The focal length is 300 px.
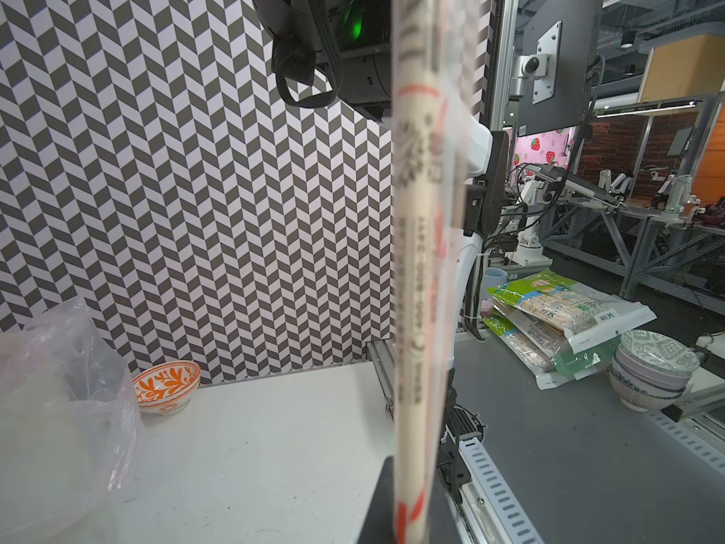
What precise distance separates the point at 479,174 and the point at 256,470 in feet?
1.711

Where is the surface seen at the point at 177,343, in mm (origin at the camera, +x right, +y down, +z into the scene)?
(-381, 144, 669)

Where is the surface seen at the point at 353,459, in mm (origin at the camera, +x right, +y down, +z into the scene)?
(-13, 280, 468)

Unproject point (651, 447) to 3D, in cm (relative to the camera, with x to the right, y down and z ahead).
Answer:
(47.2, 26.8, 43.5)

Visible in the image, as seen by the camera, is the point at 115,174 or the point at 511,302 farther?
the point at 511,302

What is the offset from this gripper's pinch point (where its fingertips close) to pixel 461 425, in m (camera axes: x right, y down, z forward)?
(0.150, 0.175, 0.372)

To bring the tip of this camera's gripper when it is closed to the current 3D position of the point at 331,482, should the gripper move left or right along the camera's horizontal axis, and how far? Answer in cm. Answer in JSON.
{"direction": "left", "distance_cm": 5.5}

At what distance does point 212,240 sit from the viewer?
0.623m

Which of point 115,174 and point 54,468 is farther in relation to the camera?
point 115,174

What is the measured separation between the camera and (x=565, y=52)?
20.74 inches

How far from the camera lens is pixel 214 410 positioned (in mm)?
580

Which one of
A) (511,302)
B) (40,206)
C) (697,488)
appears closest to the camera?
(697,488)

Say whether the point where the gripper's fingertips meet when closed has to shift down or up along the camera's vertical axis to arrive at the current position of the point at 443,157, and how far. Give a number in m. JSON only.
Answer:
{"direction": "up", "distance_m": 0.073}

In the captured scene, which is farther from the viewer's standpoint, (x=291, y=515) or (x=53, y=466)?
(x=291, y=515)

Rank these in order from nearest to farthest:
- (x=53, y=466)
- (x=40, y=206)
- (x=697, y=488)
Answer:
(x=53, y=466) → (x=697, y=488) → (x=40, y=206)

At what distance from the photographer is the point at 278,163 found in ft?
1.980

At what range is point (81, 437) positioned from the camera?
0.306 metres

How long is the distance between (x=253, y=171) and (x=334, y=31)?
46.8cm

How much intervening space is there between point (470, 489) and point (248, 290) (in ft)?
1.737

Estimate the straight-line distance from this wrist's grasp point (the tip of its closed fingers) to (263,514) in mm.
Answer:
424

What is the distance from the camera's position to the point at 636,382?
0.474 meters

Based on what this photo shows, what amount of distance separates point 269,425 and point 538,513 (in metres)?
0.436

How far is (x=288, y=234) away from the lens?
2.122 feet

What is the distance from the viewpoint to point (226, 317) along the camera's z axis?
67.3 cm

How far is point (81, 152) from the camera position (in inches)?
21.54

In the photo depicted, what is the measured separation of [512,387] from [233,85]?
2.386ft

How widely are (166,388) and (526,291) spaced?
2.564ft
